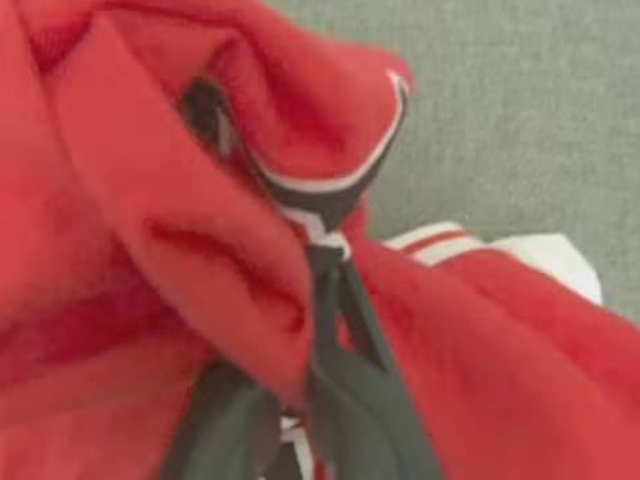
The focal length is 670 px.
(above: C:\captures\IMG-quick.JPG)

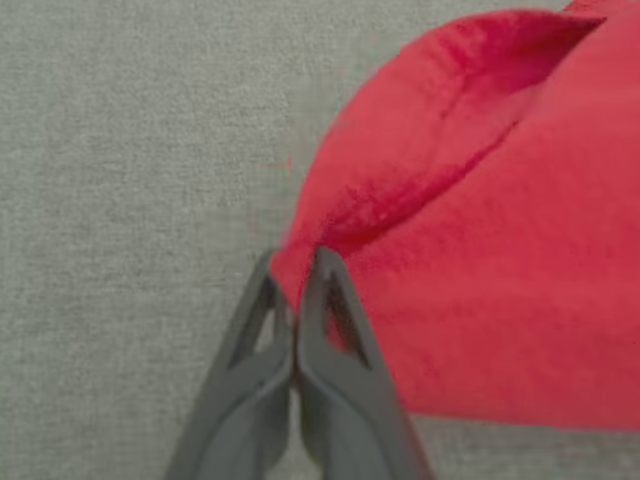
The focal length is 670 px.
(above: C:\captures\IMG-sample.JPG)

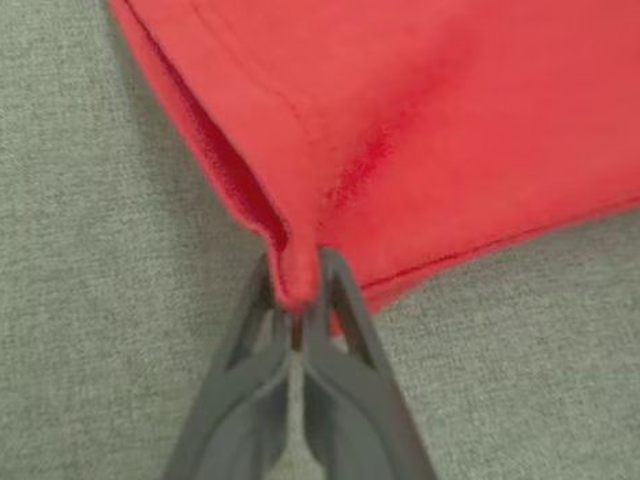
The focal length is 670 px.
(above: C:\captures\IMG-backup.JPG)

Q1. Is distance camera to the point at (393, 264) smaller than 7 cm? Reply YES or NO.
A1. NO

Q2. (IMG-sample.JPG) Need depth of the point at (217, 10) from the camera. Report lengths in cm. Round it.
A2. 23 cm

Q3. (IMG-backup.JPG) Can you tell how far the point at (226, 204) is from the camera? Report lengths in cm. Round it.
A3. 14 cm

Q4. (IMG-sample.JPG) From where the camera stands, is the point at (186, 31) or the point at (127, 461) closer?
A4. The point at (127, 461)

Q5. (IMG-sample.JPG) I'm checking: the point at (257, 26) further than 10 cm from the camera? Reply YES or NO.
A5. YES

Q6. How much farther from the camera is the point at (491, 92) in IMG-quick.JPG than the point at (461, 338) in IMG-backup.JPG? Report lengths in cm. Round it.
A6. 5 cm

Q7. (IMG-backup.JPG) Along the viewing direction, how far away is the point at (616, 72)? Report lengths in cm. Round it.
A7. 18 cm

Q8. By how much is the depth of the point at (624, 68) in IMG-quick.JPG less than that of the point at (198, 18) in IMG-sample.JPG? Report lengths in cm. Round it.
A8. 4 cm

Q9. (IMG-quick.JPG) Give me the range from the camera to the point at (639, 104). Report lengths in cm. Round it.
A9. 18 cm

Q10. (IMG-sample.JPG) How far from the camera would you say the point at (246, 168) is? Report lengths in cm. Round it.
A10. 19 cm

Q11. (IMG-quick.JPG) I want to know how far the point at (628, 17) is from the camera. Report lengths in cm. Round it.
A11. 19 cm

